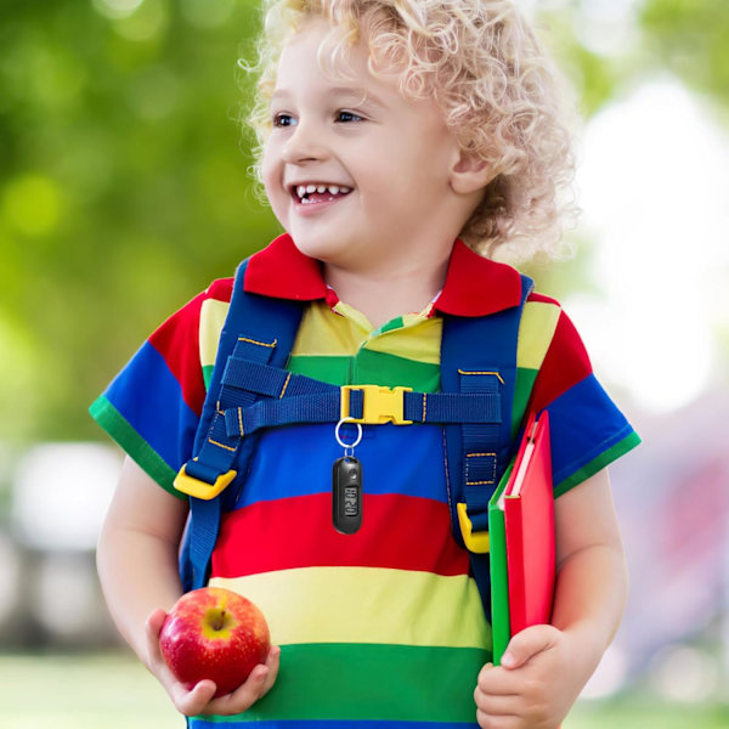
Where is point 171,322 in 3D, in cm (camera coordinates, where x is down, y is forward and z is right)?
(-7, 200, -33)

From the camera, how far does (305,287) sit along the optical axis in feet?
6.43

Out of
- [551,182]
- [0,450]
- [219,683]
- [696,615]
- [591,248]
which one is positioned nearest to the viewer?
[219,683]

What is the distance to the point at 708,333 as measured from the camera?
14.5 m

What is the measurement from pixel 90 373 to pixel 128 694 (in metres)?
3.40

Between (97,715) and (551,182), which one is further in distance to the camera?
(97,715)

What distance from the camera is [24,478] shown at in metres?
13.6

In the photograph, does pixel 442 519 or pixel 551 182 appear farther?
pixel 551 182

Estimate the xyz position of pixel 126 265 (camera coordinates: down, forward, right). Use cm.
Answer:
(-75, 888, -181)

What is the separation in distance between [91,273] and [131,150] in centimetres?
124

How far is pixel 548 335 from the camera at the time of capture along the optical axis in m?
1.98

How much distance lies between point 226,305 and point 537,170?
2.19 ft

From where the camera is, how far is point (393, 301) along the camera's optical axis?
79.3 inches

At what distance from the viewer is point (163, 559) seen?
1.99m

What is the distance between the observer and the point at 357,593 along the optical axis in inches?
70.4

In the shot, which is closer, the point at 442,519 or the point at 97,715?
the point at 442,519

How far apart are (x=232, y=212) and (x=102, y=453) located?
5245mm

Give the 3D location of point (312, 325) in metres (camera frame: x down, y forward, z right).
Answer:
(-0.07, 1.97, -0.09)

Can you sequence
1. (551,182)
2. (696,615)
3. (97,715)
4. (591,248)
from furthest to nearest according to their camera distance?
1. (591,248)
2. (696,615)
3. (97,715)
4. (551,182)

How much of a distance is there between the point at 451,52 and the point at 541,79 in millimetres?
262

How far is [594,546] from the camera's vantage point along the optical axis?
78.2 inches

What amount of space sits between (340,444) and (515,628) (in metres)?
0.40

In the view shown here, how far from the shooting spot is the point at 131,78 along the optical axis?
8250 millimetres
